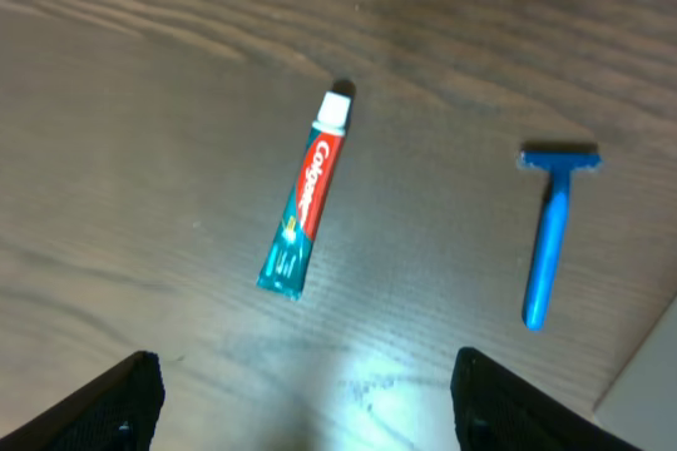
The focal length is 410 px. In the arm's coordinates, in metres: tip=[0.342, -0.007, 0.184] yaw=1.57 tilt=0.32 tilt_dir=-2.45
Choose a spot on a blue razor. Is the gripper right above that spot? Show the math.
Blue razor: pixel (559, 163)
Where the gripper would land: (353, 217)
Offset right in the picture ≈ 0.120 m
Offset up in the picture ≈ 0.041 m
Picture right, in the arm's axes = (cos(yaw), sin(yaw)) = (cos(1.57), sin(1.57)) = (0.001, 1.000)
Picture up, in the arm's axes = (-sin(yaw), cos(yaw)) = (-1.000, 0.001)
Move = offset right * picture right + offset up * picture up = 0.120 * (0.001, 1.000) + 0.041 * (-1.000, 0.001) = (-0.041, 0.120) m
Goal = tip + move = (0.342, -0.007) + (-0.041, 0.120) = (0.301, 0.113) m
Length of the move = sqrt((-0.041)^2 + 0.120^2) = 0.127 m
Lined up (within 0.02 m)? 0.127 >= 0.02, so no
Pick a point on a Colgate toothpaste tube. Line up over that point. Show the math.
Colgate toothpaste tube: pixel (283, 271)
Where the gripper would land: (353, 217)
Offset right in the picture ≈ -0.046 m
Offset up in the picture ≈ -0.039 m
Picture right, in the arm's axes = (cos(yaw), sin(yaw)) = (cos(1.57), sin(1.57)) = (0.001, 1.000)
Picture up, in the arm's axes = (-sin(yaw), cos(yaw)) = (-1.000, 0.001)
Move = offset right * picture right + offset up * picture up = -0.046 * (0.001, 1.000) + (-0.039) * (-1.000, 0.001) = (0.039, -0.046) m
Goal = tip + move = (0.342, -0.007) + (0.039, -0.046) = (0.381, -0.053) m
Length of the move = sqrt(0.039^2 + (-0.046)^2) = 0.060 m
Lined up before moving (within 0.02 m)? 0.060 >= 0.02, so no
